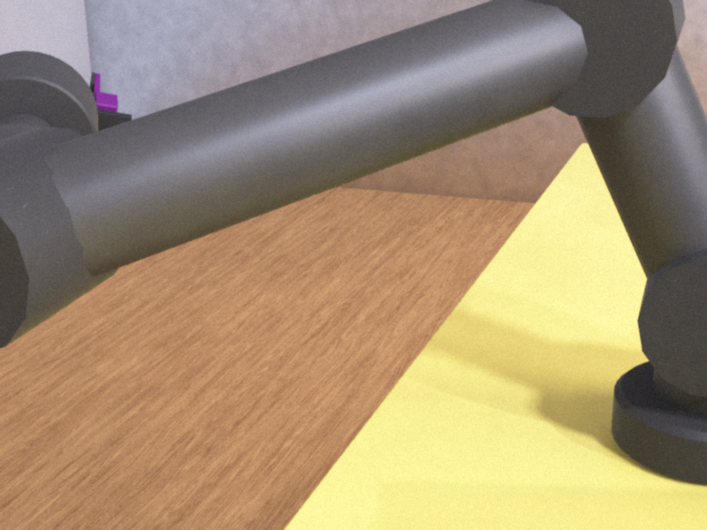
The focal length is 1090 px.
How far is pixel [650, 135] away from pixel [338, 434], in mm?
~1900 millimetres
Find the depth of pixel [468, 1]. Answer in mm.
~3893 millimetres
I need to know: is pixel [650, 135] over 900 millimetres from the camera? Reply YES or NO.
NO
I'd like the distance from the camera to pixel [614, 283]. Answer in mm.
~951 millimetres
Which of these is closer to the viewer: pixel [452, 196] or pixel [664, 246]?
Pixel [664, 246]
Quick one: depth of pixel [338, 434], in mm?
~2438 millimetres
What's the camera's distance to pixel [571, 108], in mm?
~598 millimetres
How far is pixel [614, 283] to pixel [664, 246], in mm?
~332 millimetres
